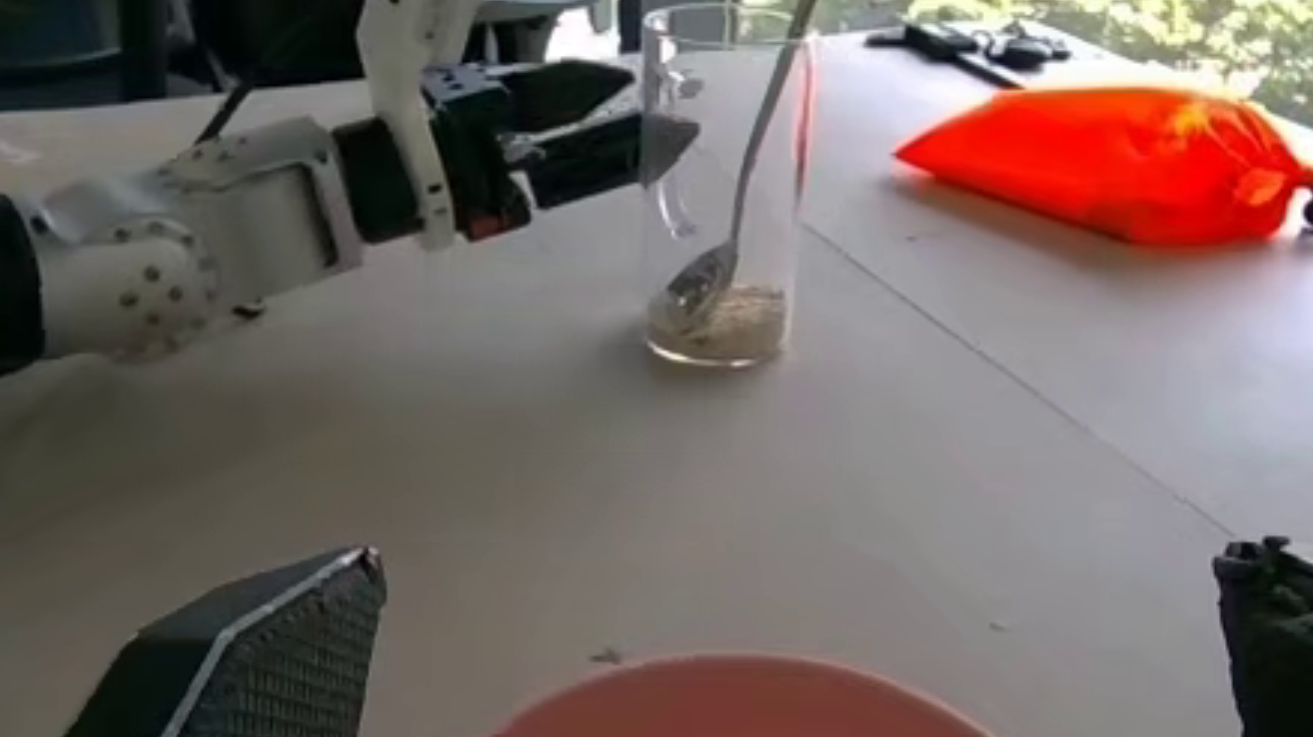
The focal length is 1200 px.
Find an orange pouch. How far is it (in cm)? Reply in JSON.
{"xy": [1155, 166], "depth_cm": 58.2}
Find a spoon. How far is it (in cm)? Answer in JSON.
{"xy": [708, 277], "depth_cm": 45.8}
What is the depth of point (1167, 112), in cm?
59.2
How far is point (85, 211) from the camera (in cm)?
39.7
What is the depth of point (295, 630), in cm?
8.3
